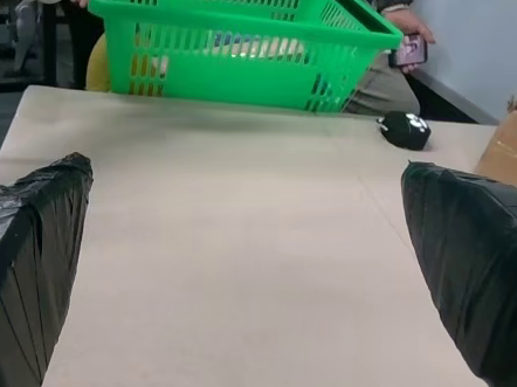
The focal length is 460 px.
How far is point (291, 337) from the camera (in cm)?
31.2
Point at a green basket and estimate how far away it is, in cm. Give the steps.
Position in the image: (212, 30)
Edges: (104, 20), (393, 48)
Size in pixels = √((393 - 104)² + (48 - 20)²) = 290 px
Physical size ≈ 36.4 cm
Distance from the camera = focal length × physical size / size in pixels = 460 × 36.4 / 290 = 57.7 cm
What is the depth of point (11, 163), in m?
0.426
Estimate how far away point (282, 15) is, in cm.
80.3
